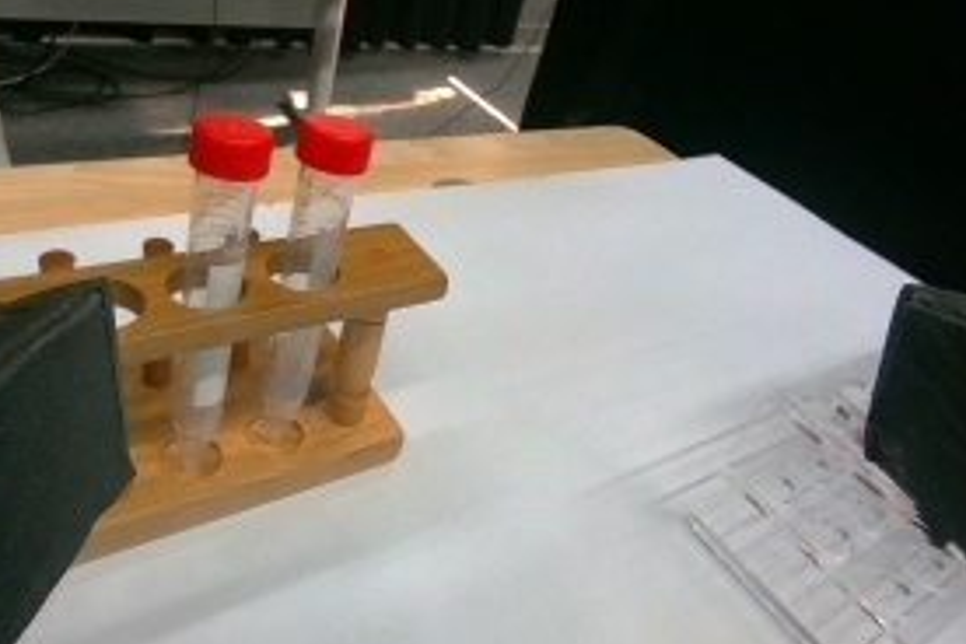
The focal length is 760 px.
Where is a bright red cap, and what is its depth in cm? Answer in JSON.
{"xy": [229, 152], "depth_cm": 19.0}
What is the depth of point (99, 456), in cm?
7.4
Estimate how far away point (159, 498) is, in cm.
23.7
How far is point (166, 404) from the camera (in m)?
0.267
